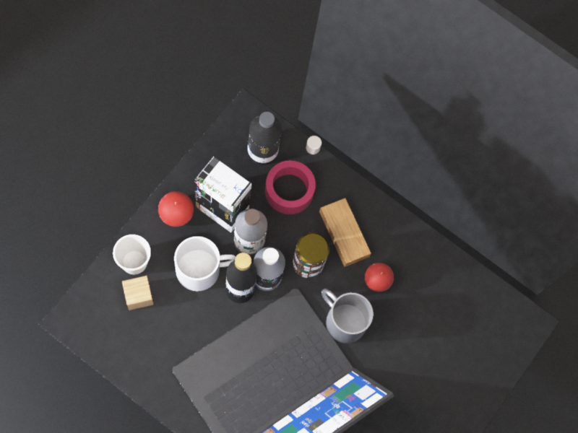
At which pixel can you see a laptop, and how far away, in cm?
[278, 376], 217.3 cm

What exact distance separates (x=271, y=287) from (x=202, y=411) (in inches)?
11.30

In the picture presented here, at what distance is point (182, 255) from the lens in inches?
87.98

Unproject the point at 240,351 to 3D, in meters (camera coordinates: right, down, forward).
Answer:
(-0.099, 0.274, 2.184)

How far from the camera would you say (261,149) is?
2233 mm

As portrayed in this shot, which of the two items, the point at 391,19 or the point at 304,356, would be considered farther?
the point at 391,19

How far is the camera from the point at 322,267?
2.21 metres

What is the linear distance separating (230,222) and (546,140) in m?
0.73

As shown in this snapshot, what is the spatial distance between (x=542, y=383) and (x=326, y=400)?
1.11m

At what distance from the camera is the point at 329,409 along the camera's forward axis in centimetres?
207.6

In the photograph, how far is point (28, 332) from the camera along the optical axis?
296.8 centimetres

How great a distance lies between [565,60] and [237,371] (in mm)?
891

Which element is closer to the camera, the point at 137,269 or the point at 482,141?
the point at 137,269

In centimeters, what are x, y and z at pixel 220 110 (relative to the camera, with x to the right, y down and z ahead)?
(-20.3, -31.7, 320.3)

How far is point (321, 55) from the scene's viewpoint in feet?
9.05

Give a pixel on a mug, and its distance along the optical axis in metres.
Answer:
(199,263), 2.241 metres

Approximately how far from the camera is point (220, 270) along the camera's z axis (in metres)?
2.24

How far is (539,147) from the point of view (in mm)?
2408

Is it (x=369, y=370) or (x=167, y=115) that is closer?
(x=369, y=370)
